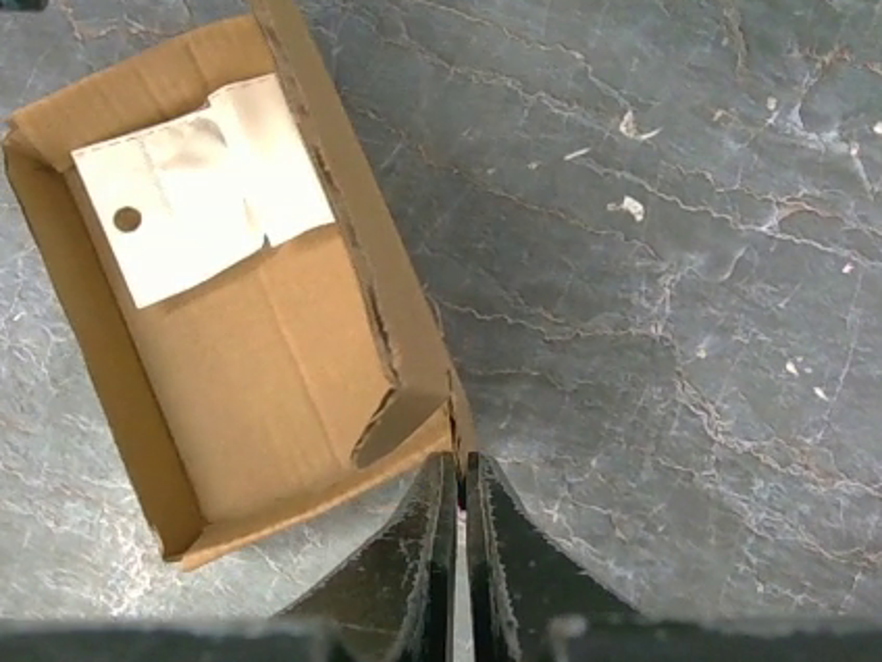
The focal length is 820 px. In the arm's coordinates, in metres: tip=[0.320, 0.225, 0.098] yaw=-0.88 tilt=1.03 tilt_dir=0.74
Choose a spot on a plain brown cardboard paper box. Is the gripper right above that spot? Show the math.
Plain brown cardboard paper box: pixel (263, 394)
Spot straight below the gripper: (483, 481)
Gap right in the image ≈ -0.063 m
Gap up in the image ≈ 0.025 m
Image right, in the arm's axes = (cos(yaw), sin(yaw)) = (cos(-0.88), sin(-0.88)) = (0.637, -0.771)
Image up, in the arm's axes = (-sin(yaw), cos(yaw)) = (0.771, 0.637)
Move = gap right * image right + gap up * image up = -0.063 * (0.637, -0.771) + 0.025 * (0.771, 0.637) = (-0.021, 0.064) m
New position = tip + move = (0.320, 0.225) + (-0.021, 0.064) = (0.299, 0.289) m
Distance to move = sqrt((-0.021)^2 + 0.064^2) = 0.067 m
Lined up (within 0.02 m)? 0.067 >= 0.02, so no
